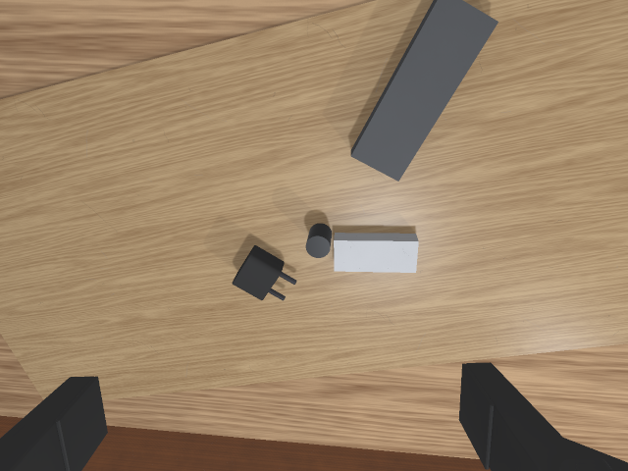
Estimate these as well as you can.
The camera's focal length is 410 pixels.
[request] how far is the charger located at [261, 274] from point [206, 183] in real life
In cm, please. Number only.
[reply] 8.3
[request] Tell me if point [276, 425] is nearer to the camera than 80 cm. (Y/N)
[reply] Y.
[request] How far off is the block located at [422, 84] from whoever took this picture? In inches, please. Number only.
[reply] 10.2
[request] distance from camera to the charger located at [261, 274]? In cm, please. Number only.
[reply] 32.3
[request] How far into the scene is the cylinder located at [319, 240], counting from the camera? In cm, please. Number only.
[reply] 30.4
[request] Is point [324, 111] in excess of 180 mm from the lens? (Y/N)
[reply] Y.
